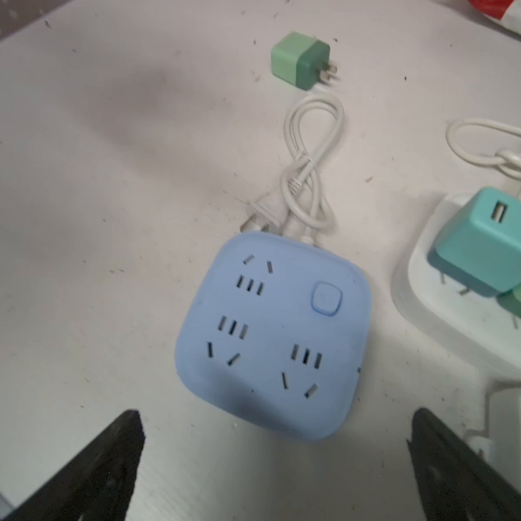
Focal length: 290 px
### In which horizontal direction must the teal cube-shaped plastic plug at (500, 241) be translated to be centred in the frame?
left

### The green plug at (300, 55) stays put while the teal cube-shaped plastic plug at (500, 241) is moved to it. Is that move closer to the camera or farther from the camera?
farther

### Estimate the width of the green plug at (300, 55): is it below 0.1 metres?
Yes

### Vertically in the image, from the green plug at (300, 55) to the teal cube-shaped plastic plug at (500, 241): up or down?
down

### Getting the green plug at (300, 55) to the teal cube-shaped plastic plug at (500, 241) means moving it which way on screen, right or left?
right

